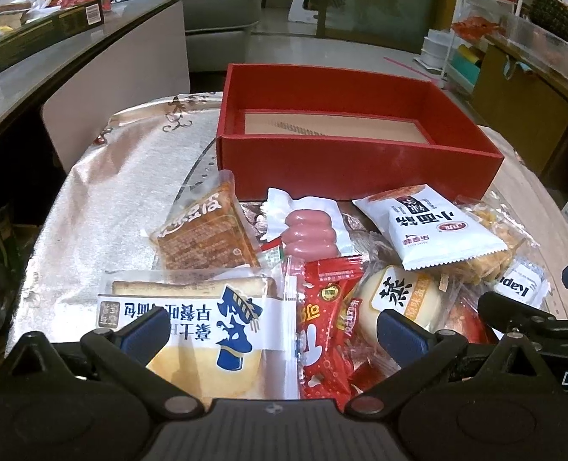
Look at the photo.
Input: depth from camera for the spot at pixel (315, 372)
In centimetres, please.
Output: ~16.3 cm
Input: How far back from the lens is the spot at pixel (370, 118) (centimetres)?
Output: ~41.6 cm
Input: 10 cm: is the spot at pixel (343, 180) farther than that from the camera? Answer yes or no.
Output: yes
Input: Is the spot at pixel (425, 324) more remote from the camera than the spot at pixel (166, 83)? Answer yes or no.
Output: no
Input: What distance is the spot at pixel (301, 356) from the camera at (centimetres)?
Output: ~16.7 cm
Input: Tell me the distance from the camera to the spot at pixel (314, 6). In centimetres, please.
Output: ~183.1 cm
